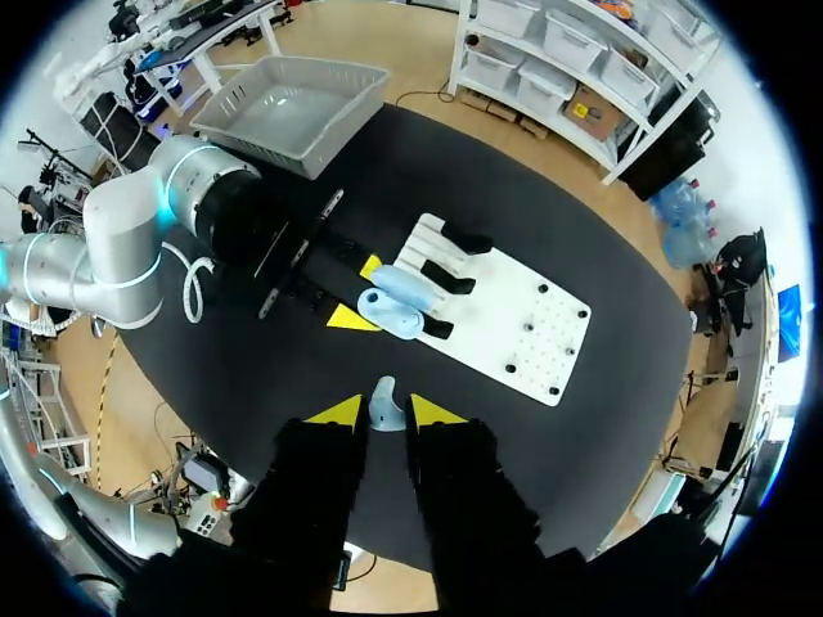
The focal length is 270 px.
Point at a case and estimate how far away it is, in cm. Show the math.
Position in the image: (392, 310)
Opposite edges: (359, 297), (421, 331)
Apparent span = sqrt((421 - 359)^2 + (331 - 297)^2) = 71 px
True span: about 5.1 cm
Depth = focal length * true span / apparent span = 270 * 5.1 / 71 = 19.4 cm
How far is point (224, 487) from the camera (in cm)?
67.2
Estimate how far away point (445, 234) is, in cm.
33.4
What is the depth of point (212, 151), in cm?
21.3
